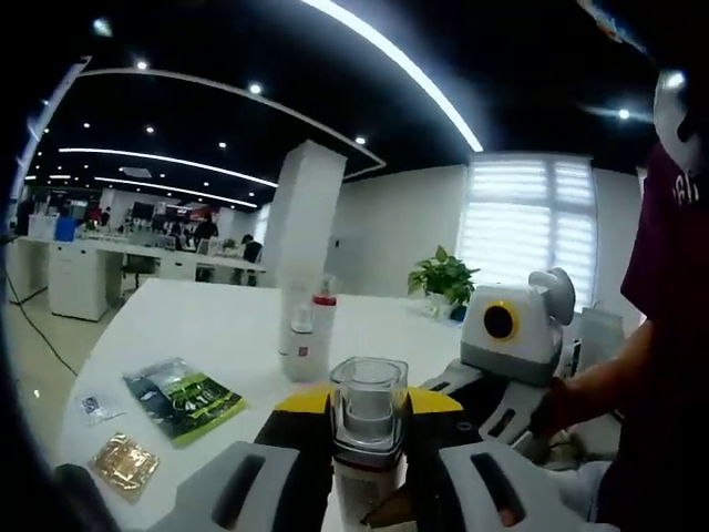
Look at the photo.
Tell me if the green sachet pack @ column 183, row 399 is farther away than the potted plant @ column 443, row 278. nope
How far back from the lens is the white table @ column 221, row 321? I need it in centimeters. 47.6 centimeters
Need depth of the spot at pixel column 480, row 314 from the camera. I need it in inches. 5.8 inches
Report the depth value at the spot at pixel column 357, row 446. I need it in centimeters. 8.0 centimeters
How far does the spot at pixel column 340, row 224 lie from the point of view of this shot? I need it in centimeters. 387.1 centimeters
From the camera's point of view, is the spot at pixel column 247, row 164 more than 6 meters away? nope
